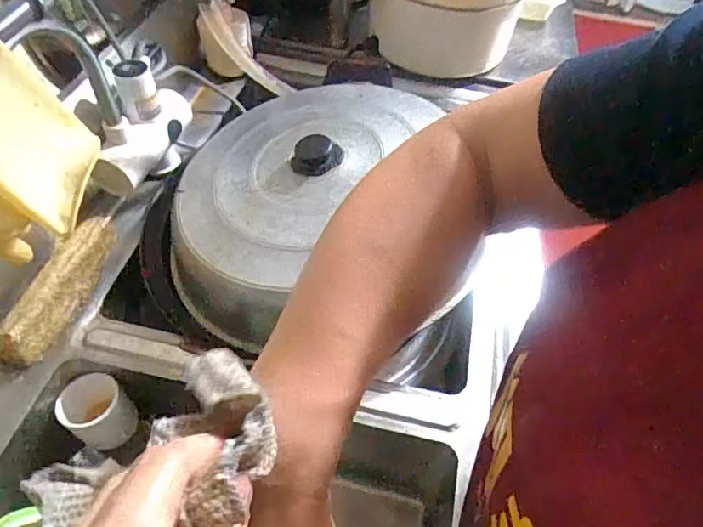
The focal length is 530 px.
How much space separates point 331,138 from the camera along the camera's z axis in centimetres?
58.1

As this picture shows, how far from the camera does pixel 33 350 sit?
1.749 ft

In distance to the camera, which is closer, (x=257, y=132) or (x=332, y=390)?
(x=332, y=390)

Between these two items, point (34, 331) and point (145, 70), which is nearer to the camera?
point (34, 331)

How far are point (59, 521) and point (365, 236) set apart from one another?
0.569ft

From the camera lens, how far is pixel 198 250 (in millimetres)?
539

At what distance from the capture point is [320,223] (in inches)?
20.69

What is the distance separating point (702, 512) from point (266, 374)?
0.205m

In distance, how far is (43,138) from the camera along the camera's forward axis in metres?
0.442

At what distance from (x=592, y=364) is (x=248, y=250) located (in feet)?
1.130

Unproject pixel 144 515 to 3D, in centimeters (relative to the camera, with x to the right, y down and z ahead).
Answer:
(-6.1, 7.4, 15.9)

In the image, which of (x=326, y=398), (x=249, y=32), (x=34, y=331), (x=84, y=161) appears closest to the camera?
(x=326, y=398)

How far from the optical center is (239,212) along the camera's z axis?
55.3cm

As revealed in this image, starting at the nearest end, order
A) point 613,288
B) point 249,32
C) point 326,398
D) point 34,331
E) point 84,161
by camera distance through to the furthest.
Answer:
point 326,398 < point 613,288 < point 84,161 < point 34,331 < point 249,32

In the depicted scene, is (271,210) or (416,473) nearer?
(271,210)

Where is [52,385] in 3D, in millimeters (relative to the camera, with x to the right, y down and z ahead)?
(-300, 122, 545)

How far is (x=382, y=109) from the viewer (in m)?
0.619

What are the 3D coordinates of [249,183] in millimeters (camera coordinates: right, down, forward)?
(-109, -87, 576)

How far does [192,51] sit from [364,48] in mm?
280

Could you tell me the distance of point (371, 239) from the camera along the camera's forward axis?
271 millimetres

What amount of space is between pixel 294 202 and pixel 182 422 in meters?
0.359

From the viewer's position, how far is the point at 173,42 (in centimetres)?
83.4

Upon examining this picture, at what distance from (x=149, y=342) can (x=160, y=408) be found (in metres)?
0.114
